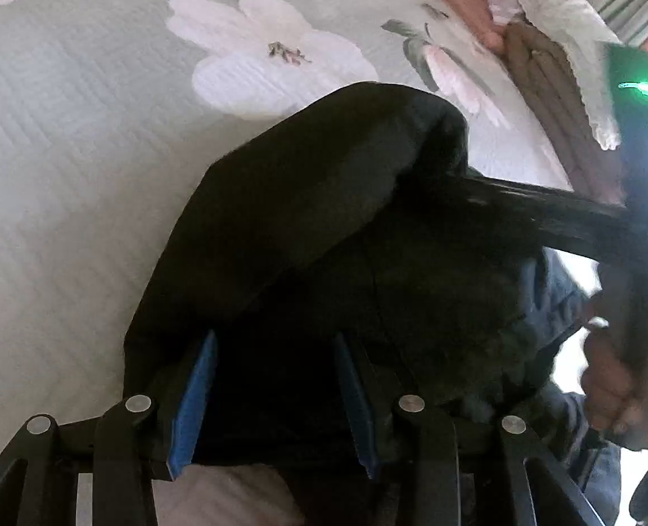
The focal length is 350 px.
Where along the depth axis is the surface at (x=328, y=453), counting from the camera? The surface at (x=328, y=453) sits about 4.9 in away.
Estimate how far from the lens the surface at (x=257, y=0) is. Close to 10.1 in.
I want to know how far the surface at (x=509, y=205) is from the camera. Roughly 5.5 in.
Find the real distance, not the image one, between the surface at (x=328, y=453) and the surface at (x=143, y=408). 3.2 in
Could you work out the distance between the surface at (x=102, y=157) and the surface at (x=150, y=350)? Straight line: 3.8 in.
What's the distance from my viewpoint to the surface at (x=102, y=157)? Somewhere near 5.3 in.
How far does the camera sit from the surface at (x=196, y=22)? 8.0 in or so.
Depth-wise, the surface at (x=150, y=350) or the surface at (x=143, y=408): which comes first? That would be the surface at (x=143, y=408).
